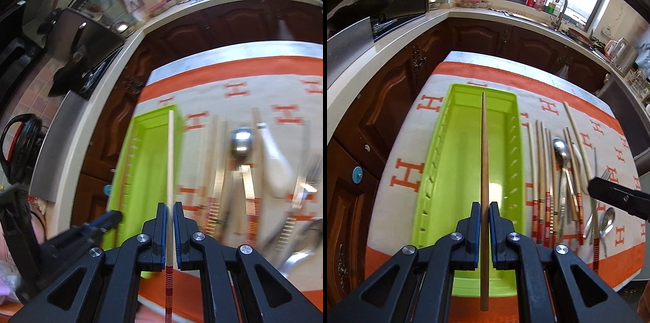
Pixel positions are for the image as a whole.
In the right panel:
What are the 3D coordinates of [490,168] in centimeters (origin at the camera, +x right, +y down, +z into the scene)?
(0.3, 1.0, 23.0)

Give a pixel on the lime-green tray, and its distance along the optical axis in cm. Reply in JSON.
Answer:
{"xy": [457, 154], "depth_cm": 22.9}

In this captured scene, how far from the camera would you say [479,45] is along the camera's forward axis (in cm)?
70.1

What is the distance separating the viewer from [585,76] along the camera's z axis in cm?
79.7

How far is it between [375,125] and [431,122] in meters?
0.187

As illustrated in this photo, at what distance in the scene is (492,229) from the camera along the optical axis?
86 mm

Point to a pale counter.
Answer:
[333,107]

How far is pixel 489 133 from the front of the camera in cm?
25.9

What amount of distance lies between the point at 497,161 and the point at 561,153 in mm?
126

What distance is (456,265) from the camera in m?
0.063

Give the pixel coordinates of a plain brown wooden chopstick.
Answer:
(485, 154)

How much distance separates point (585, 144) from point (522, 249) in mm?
336

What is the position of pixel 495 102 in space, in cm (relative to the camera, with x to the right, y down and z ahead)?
(1.4, -11.0, 27.1)

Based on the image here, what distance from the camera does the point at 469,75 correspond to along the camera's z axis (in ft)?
1.099

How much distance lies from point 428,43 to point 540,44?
2.045ft

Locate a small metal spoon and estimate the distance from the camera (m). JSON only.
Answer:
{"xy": [606, 221], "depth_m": 0.231}

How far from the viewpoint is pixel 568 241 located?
0.657 feet

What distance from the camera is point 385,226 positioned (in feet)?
0.525

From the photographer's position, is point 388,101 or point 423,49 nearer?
point 388,101

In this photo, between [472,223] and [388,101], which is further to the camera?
[388,101]

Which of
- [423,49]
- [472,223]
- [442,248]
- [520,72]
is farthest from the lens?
[423,49]
